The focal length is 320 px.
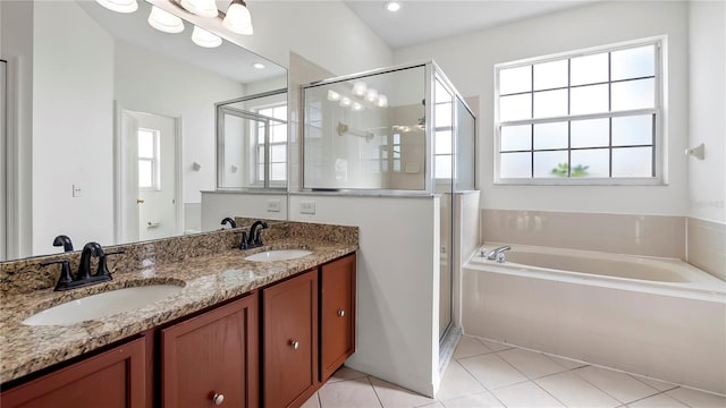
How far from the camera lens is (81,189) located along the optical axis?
1.14 meters

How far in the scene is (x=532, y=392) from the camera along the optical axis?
1782mm

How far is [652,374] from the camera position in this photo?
1.90 m

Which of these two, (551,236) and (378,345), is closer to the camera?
(378,345)

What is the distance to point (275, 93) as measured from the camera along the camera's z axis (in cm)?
203

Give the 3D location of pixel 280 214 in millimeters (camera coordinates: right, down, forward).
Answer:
(-552, 72, 2125)

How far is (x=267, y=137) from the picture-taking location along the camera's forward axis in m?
2.05

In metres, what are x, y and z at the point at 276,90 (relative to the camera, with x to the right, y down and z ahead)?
(-0.55, -0.73, 2.03)

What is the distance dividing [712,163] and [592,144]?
860 millimetres

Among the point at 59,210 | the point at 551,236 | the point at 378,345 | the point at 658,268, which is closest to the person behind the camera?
the point at 59,210

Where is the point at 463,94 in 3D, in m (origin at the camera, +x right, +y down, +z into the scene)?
(1.05, -1.15, 3.32)

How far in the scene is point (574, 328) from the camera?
210 centimetres

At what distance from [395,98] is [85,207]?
205 centimetres

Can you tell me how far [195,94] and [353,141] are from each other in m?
1.36

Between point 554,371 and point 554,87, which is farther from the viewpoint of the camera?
point 554,87

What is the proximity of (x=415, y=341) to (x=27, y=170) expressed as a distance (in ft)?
5.94

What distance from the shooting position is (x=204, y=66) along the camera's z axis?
161 centimetres

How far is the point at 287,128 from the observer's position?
212 centimetres

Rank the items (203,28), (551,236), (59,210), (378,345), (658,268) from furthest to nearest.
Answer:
(551,236), (658,268), (378,345), (203,28), (59,210)

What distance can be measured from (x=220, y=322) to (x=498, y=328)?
2.04m

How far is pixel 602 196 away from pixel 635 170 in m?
0.35

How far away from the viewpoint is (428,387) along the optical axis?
176 cm

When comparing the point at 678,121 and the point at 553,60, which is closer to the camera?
the point at 678,121
